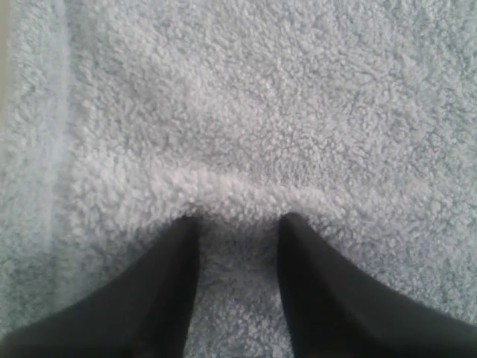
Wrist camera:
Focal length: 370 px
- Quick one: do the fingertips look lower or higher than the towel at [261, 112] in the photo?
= lower
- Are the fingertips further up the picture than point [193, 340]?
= yes
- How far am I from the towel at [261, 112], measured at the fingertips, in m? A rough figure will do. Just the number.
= 0.05
